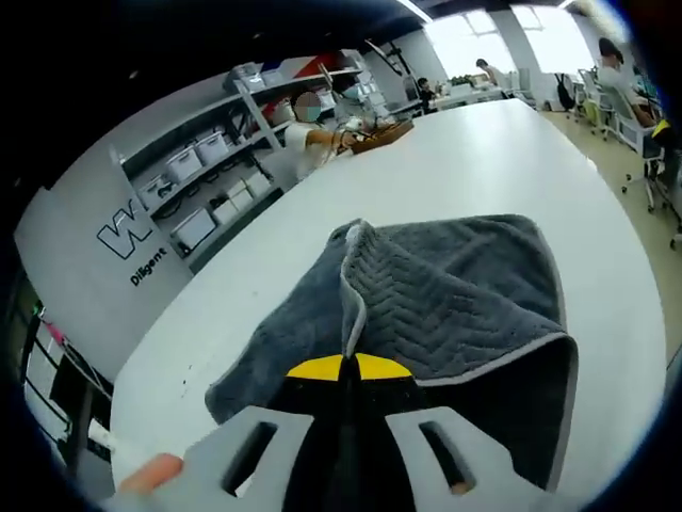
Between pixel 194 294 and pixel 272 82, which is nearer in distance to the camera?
pixel 194 294

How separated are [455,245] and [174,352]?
0.601 meters

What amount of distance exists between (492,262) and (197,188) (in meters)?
2.793

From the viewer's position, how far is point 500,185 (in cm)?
30.5

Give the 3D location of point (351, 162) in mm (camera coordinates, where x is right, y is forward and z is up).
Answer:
(26, 954, 418)

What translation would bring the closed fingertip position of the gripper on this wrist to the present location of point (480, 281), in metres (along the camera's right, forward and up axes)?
(0.130, 0.061, 0.027)

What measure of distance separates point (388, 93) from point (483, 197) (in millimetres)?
5795

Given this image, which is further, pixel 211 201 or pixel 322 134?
pixel 211 201

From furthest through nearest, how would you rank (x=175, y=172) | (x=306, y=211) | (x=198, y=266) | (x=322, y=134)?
(x=198, y=266), (x=175, y=172), (x=322, y=134), (x=306, y=211)

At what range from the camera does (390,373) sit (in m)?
0.084

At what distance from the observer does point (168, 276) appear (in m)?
1.893

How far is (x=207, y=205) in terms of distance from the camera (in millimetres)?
2228

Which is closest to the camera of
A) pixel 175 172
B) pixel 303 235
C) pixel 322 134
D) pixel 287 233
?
pixel 303 235

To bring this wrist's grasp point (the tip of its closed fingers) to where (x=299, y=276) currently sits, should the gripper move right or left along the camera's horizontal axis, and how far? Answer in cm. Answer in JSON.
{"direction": "left", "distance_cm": 7.4}

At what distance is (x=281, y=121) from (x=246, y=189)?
1.082 m

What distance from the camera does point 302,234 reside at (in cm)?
52.7

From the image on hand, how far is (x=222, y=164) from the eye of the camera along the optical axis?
2.324 meters

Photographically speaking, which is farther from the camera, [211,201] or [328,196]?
[211,201]

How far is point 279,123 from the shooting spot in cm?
252.4

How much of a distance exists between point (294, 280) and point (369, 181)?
1.235 ft

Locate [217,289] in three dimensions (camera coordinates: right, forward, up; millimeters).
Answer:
(-341, 532, -90)

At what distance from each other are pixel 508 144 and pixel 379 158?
0.487 m

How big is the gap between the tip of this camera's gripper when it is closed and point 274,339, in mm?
148

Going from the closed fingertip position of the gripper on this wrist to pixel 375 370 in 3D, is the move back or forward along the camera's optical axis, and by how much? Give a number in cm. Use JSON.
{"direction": "back", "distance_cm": 3.7}

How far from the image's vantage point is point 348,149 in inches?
52.32

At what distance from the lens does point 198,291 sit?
0.610 m

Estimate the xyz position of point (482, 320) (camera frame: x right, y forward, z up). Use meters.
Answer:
(0.113, 0.156, -0.053)
